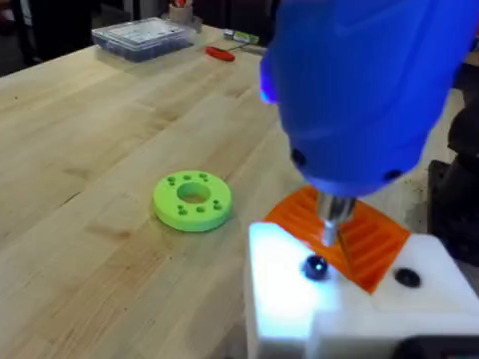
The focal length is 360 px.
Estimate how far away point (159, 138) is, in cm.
52.9
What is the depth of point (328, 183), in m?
0.10
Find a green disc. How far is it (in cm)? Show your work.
Location: (192, 193)
Edges: (153, 201), (231, 201)
Apparent span = 231 - 153 = 78 px
Real span: about 8.5 cm
Depth = focal length * real span / apparent span = 360 * 8.5 / 78 = 39.2 cm
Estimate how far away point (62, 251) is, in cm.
34.8
